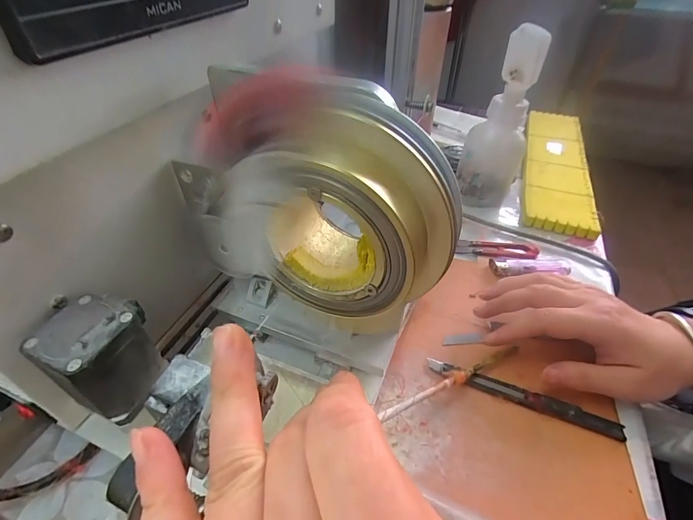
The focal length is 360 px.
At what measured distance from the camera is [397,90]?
62.9 cm

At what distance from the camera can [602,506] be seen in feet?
0.735

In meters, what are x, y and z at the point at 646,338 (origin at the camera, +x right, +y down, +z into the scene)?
(0.212, 0.055, 0.256)

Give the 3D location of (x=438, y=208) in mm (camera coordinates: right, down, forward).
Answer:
(41, -23, 162)

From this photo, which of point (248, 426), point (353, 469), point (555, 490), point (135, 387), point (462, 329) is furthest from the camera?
point (462, 329)

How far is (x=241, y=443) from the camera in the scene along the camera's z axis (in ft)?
0.351

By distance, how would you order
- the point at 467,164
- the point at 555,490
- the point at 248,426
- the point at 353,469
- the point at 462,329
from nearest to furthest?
the point at 353,469 → the point at 248,426 → the point at 555,490 → the point at 462,329 → the point at 467,164

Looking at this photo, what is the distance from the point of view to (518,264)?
36.2 cm

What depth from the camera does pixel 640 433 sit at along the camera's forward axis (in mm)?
256

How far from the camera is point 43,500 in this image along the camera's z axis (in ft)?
0.739

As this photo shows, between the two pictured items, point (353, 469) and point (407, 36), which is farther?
point (407, 36)

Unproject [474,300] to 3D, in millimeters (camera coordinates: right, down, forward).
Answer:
(122, 39, 345)

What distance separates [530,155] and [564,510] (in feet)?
1.486

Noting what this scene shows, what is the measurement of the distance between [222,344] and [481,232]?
1.214ft

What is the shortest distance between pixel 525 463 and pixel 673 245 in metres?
1.933

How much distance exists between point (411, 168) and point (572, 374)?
0.678 feet

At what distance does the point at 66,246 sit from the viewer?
0.651 ft

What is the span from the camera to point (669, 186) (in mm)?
1702

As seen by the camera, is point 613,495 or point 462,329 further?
point 462,329

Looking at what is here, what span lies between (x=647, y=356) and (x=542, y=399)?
7.7cm

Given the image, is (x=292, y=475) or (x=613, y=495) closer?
(x=292, y=475)

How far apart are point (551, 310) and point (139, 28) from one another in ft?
1.000

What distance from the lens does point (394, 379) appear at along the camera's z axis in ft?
0.931
